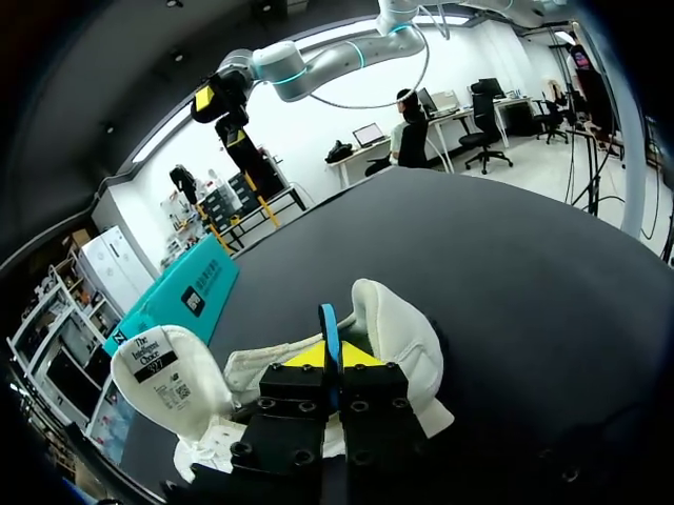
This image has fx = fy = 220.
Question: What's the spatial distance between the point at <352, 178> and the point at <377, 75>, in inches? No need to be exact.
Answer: 68

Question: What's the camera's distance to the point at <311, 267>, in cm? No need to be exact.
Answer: 45

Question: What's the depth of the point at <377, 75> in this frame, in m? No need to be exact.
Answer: 2.40

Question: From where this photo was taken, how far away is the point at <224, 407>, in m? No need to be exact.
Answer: 0.12

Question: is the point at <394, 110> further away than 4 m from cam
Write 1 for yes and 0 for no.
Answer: 0

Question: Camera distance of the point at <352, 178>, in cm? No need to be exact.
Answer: 289

